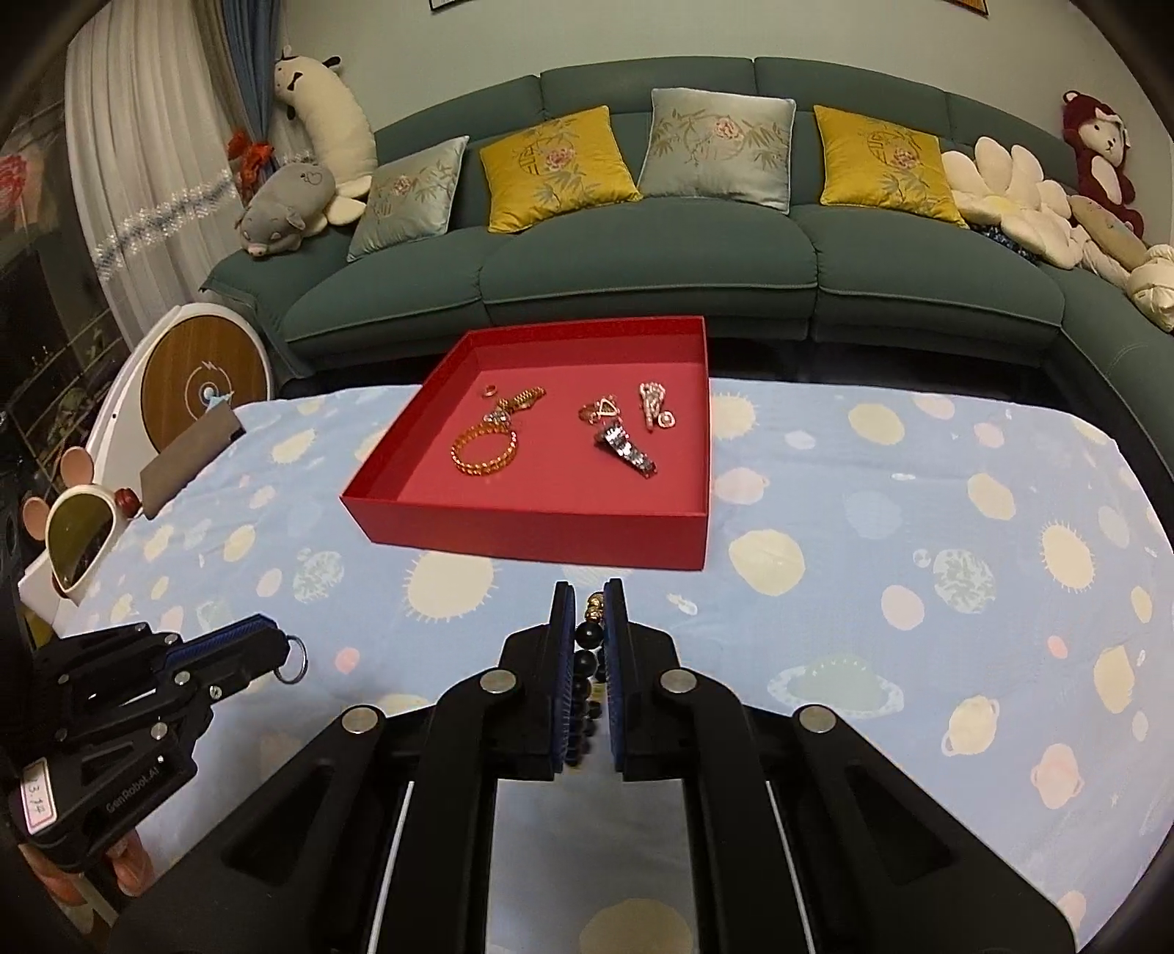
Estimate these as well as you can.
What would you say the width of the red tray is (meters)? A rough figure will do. around 0.25 metres
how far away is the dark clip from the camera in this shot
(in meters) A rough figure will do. around 0.33 metres
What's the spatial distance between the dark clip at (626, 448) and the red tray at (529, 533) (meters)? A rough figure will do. around 0.11 metres
